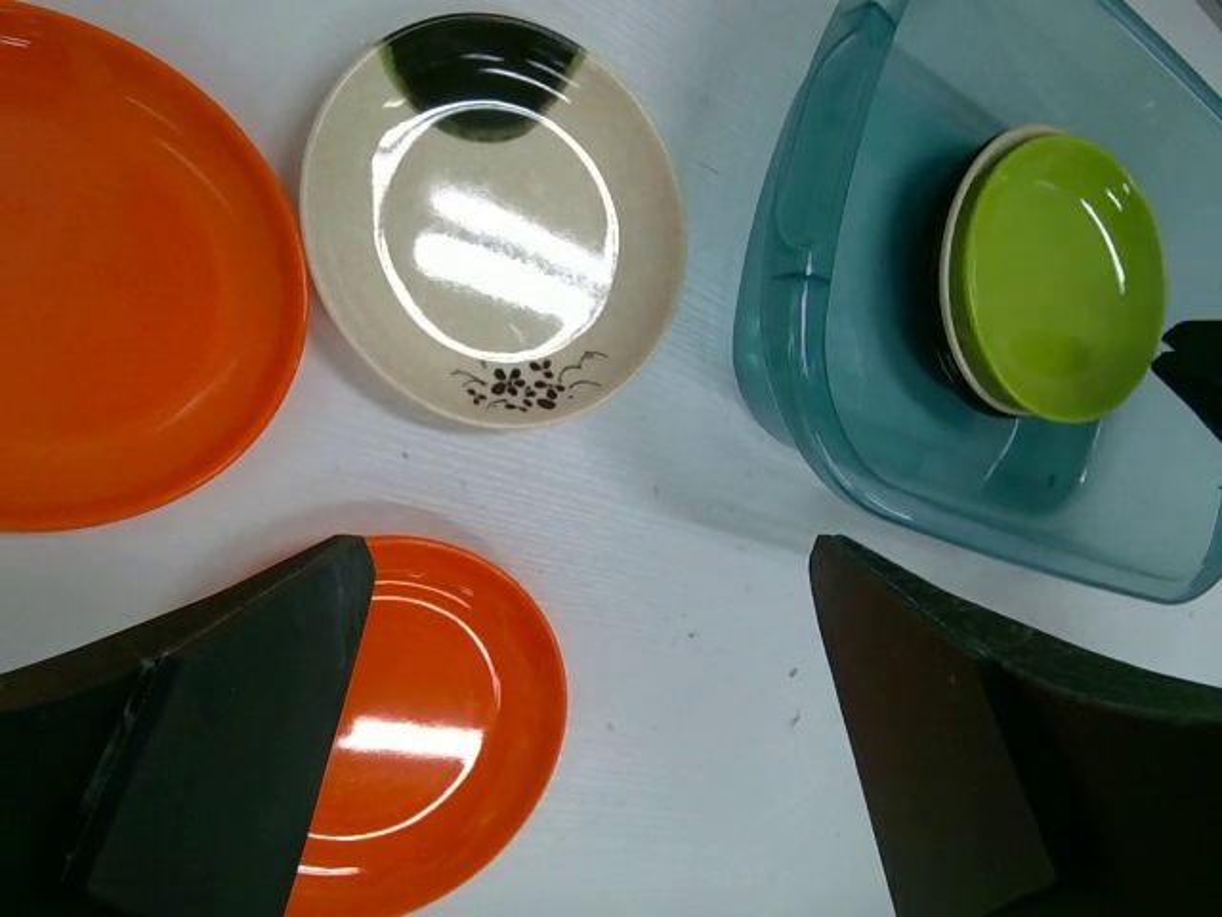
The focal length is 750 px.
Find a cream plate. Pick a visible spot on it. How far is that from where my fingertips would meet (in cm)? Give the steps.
Where the fingertips would meet: at (586, 551), depth ≈ 14.9 cm
Cream plate: at (493, 230), depth ≈ 28.8 cm
Forward = object depth - fingertip depth = 28.8 - 14.9 = 13.9 cm
Right of the fingertips ≈ -4.1 cm
Down from the fingertips ≈ -10.8 cm
Straight-line distance = sqrt(forward^2 + right^2 + down^2) = sqrt(13.9^2 + (-4.1)^2 + (-10.8)^2) = 18.1 cm
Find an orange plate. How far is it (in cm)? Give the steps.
Pixel: (155, 295)
Edge pixels: (153, 58), (153, 507)
Apparent size = 507 - 58 = 449 px
True size ≈ 13.7 cm
Distance from the camera = focal length * true size / apparent size = 750 * 13.7 / 449 = 22.9 cm
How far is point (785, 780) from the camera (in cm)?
39.4
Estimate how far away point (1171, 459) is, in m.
0.457
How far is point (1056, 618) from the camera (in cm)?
49.1
